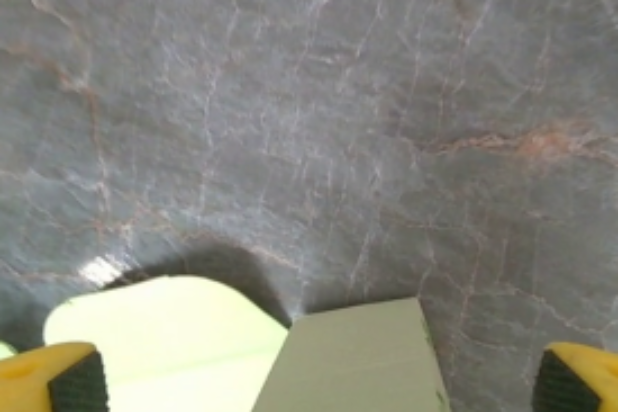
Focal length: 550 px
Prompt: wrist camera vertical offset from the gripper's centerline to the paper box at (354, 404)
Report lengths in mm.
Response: Down 20 mm

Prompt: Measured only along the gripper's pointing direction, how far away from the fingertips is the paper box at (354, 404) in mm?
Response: Roughly 9 mm

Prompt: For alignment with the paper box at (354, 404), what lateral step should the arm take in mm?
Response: Right 7 mm

